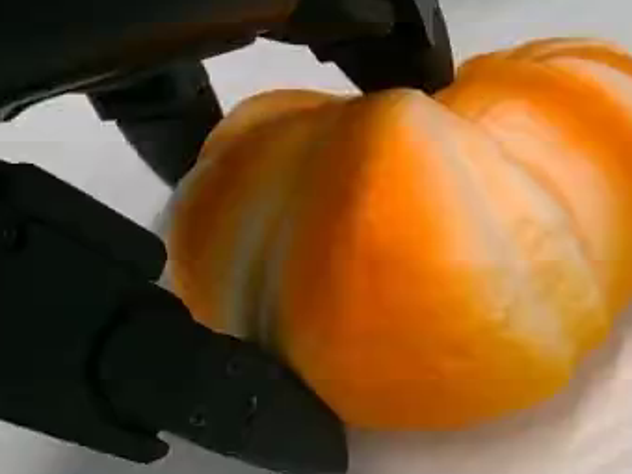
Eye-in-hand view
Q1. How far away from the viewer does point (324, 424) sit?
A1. Measured from the camera, point (324, 424) is 4.6 in away.

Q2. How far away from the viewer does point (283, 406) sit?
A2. Measured from the camera, point (283, 406) is 4.4 in away.

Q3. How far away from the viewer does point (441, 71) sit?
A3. Measured from the camera, point (441, 71) is 5.7 in away.

